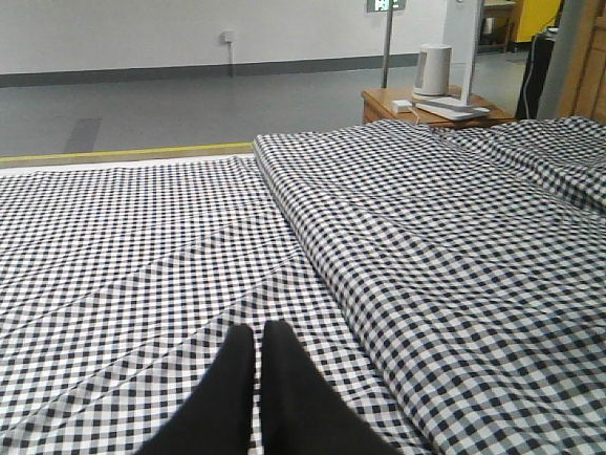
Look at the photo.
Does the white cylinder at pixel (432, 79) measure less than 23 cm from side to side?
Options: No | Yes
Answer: Yes
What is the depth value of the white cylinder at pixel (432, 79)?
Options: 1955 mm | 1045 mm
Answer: 1955 mm
